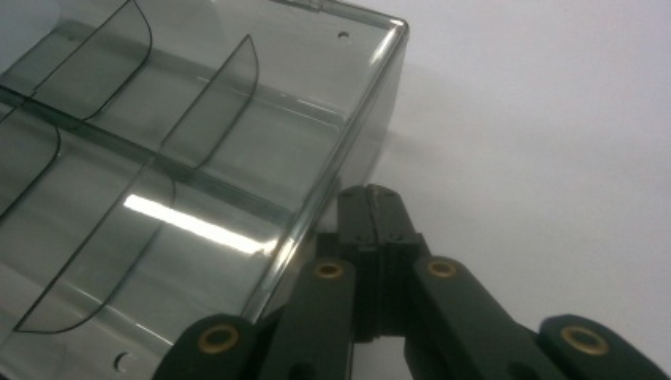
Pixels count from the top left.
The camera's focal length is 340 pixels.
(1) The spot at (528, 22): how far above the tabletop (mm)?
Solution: 0 mm.
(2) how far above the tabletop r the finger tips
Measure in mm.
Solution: 16 mm.
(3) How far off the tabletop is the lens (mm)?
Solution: 121 mm.
